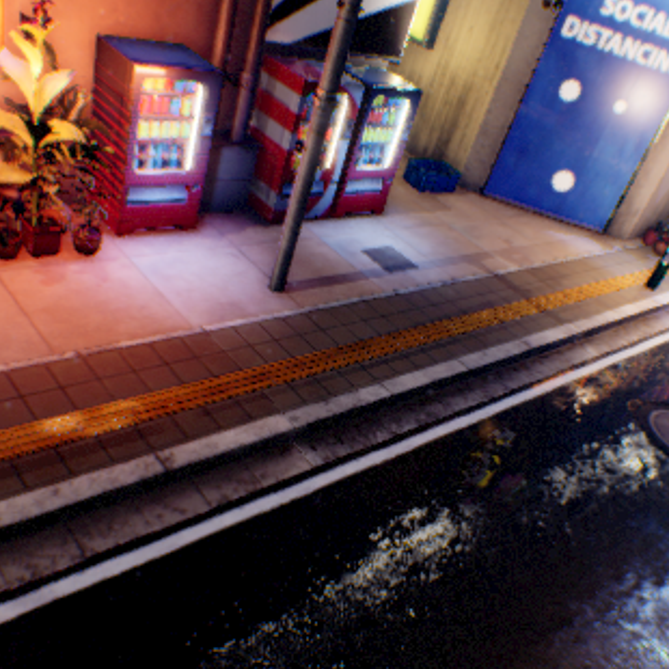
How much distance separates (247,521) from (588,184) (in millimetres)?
10717

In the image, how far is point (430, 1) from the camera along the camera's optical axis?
13536 millimetres

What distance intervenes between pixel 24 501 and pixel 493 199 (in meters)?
11.3

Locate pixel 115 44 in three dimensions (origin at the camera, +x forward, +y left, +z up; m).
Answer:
(8.03, 2.42, 3.20)

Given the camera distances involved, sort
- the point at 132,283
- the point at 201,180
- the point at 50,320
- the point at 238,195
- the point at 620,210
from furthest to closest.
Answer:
the point at 620,210
the point at 238,195
the point at 201,180
the point at 132,283
the point at 50,320

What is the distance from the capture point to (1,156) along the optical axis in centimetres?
729

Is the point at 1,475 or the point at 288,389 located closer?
the point at 1,475

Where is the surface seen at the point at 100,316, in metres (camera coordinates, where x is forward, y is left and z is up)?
(7.32, 2.42, 0.17)

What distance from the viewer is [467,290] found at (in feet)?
33.9

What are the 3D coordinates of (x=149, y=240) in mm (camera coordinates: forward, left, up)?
(8907, 2309, 1153)

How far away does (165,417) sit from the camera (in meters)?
6.32

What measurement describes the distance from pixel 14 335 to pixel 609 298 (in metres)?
9.19

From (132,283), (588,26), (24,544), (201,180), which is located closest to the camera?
(24,544)

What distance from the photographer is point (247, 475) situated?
6.25 meters

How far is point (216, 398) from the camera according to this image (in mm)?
6713

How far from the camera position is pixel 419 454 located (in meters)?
7.19

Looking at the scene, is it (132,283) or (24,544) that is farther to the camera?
(132,283)

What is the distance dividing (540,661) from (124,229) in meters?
6.65

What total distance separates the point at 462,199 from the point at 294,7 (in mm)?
5587

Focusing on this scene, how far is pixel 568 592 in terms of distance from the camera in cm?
613

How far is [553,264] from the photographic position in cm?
1221

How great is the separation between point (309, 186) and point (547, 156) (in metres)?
7.26

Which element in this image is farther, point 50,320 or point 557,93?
point 557,93
